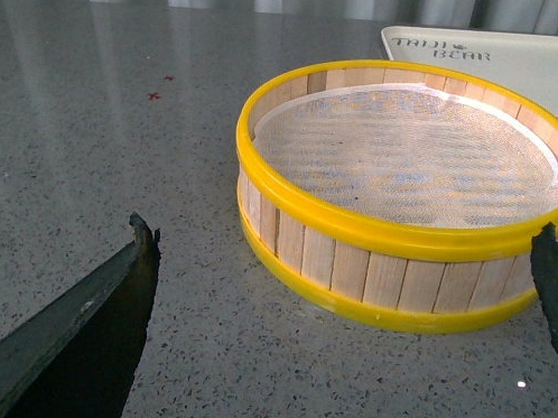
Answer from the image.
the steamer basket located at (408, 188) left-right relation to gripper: Right
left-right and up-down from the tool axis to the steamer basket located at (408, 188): Right: 0.062 metres and down: 0.096 metres
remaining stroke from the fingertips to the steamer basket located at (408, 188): 0.165 metres
